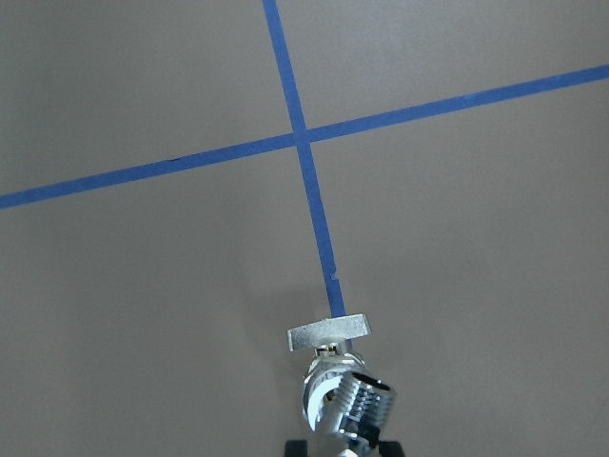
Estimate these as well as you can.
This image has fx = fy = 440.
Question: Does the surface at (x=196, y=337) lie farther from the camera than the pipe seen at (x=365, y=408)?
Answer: Yes

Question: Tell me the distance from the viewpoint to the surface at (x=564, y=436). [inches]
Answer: The depth is 11.5in.

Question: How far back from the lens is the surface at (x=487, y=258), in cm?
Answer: About 30.4cm.

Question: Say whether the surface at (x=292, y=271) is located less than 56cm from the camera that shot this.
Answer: Yes

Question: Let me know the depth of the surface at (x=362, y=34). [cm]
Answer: Somewhere near 32.1cm.

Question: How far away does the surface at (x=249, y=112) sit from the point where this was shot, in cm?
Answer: Estimated at 31.8cm.

